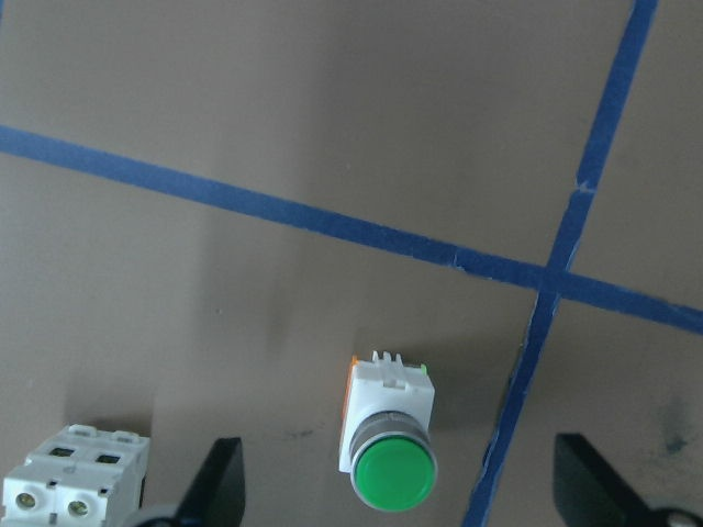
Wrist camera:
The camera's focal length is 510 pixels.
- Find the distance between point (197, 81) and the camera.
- 194 mm
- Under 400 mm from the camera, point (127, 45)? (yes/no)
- yes
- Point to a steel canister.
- I can't answer that: there isn't a steel canister in the photo.
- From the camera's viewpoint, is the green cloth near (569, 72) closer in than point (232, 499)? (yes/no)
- I can't see the green cloth here.
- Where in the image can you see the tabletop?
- (276, 110)
